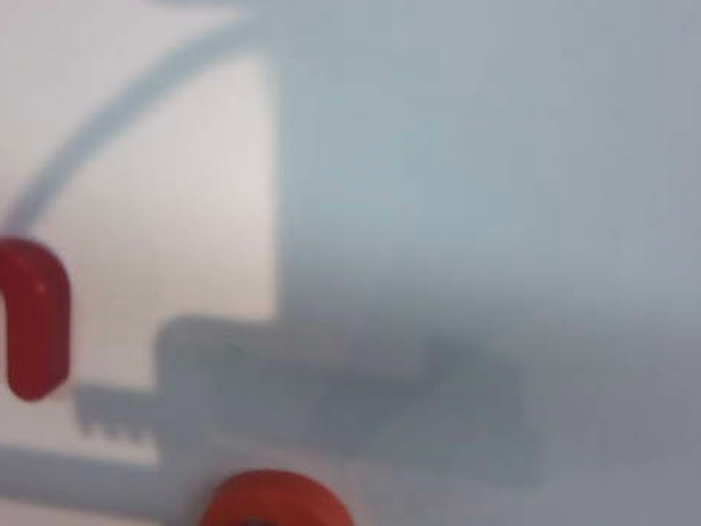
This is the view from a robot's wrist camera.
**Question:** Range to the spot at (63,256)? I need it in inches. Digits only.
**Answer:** 3.7

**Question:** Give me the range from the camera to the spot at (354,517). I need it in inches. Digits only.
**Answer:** 3.9

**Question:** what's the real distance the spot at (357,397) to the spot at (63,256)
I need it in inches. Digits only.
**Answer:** 1.8

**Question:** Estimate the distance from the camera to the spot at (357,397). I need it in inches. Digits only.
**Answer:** 3.7

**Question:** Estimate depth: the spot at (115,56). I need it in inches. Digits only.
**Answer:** 3.3

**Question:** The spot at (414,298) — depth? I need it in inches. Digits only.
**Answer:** 3.4

